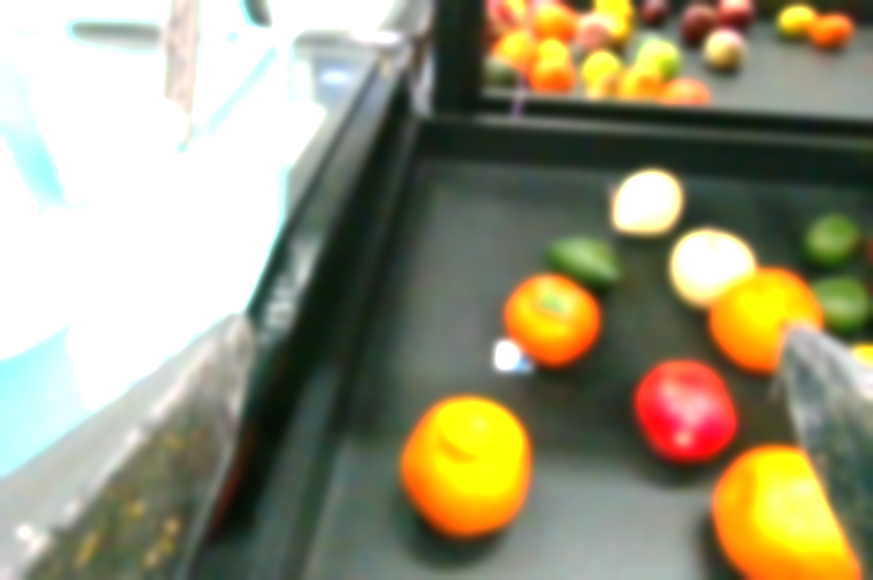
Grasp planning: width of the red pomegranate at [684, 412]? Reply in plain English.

The red pomegranate at [684, 412] is approximately 7.3 cm in width.

